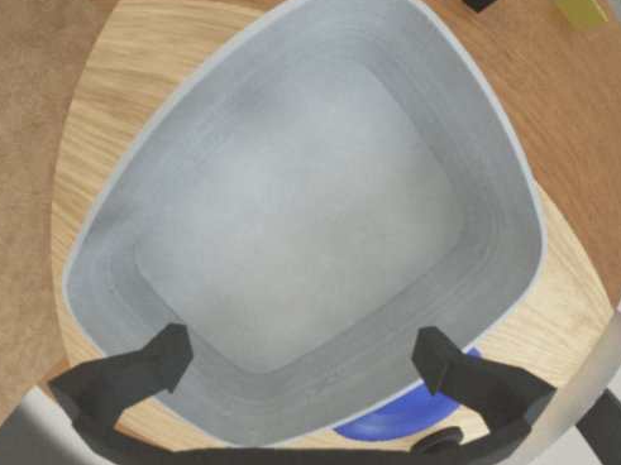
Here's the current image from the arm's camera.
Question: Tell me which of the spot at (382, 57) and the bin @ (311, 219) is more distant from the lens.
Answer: the bin @ (311, 219)

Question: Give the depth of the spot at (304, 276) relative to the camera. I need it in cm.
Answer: 16.8cm

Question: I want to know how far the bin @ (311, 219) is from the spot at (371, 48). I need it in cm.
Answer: 11.1cm

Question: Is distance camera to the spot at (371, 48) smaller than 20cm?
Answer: yes

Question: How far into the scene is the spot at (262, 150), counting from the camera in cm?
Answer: 14.5cm

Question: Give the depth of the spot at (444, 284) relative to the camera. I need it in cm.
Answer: 14.4cm

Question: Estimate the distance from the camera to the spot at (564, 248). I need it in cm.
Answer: 17.3cm

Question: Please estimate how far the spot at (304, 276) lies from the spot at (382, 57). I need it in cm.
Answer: 14.7cm

